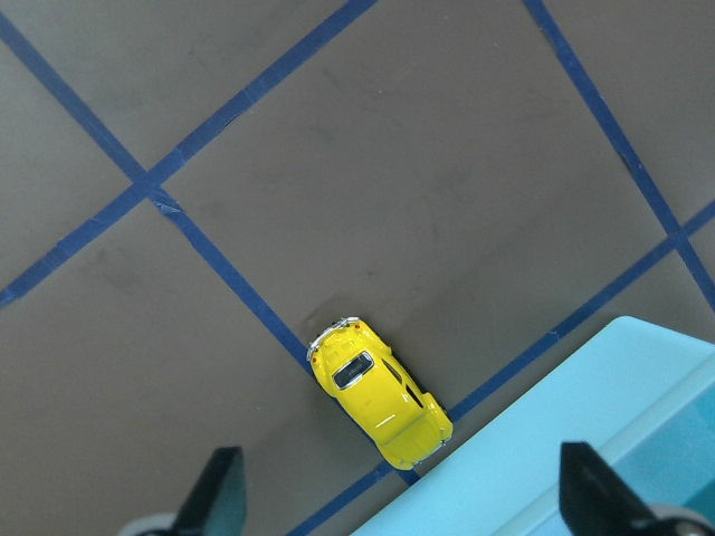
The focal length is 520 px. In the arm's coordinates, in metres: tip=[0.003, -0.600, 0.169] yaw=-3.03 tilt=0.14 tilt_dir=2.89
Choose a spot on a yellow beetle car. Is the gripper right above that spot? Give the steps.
Yellow beetle car: at (355, 367)
Going straight down, the gripper lands at: (344, 318)
Gap right in the image ~ 0.003 m
Gap up in the image ~ -0.021 m
Image right, in the arm's axes = (cos(yaw), sin(yaw)) = (cos(-3.03), sin(-3.03)) = (-0.994, -0.111)
Image up, in the arm's axes = (-sin(yaw), cos(yaw)) = (0.111, -0.994)
Move = gap right * image right + gap up * image up = 0.003 * (-0.994, -0.111) + (-0.021) * (0.111, -0.994) = (-0.005, 0.021) m
Goal = tip + move = (0.003, -0.600) + (-0.005, 0.021) = (-0.002, -0.579) m
Distance to move = sqrt((-0.005)**2 + 0.021**2) = 0.022 m
Lined up (within 0.02 m)? 0.022 >= 0.02, so no
